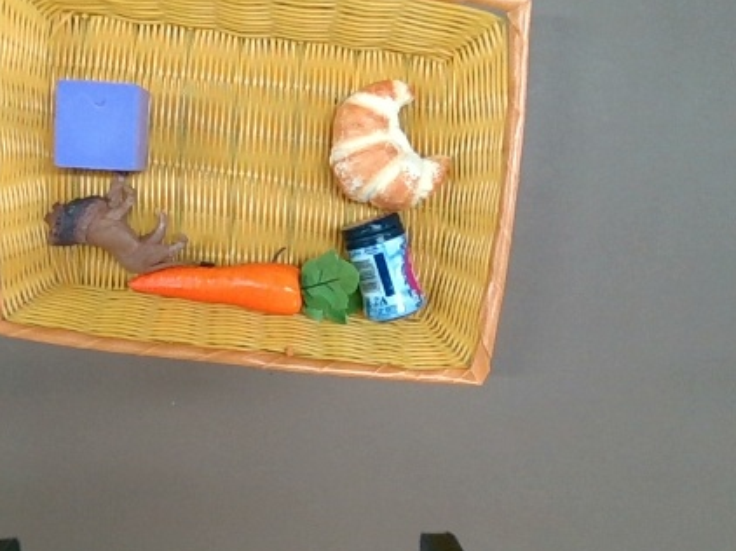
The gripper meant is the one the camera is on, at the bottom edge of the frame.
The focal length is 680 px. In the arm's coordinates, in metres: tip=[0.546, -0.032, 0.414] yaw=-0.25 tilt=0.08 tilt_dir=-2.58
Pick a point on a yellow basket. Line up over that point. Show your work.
Yellow basket: at (473, 192)
Going straight down, the gripper lands at: (275, 292)
Offset right in the image ~ 0.154 m
Offset up in the image ~ 0.076 m
Image right, in the arm's axes = (cos(yaw), sin(yaw)) = (cos(-0.25), sin(-0.25)) = (0.969, -0.247)
Image up, in the arm's axes = (-sin(yaw), cos(yaw)) = (0.247, 0.969)
Move = offset right * image right + offset up * image up = 0.154 * (0.969, -0.247) + 0.076 * (0.247, 0.969) = (0.168, 0.036) m
New position = tip + move = (0.546, -0.032) + (0.168, 0.036) = (0.714, 0.004) m
Distance to move = sqrt(0.168**2 + 0.036**2) = 0.172 m
Lined up before the move (within 0.02 m)? 0.172 >= 0.02, so no
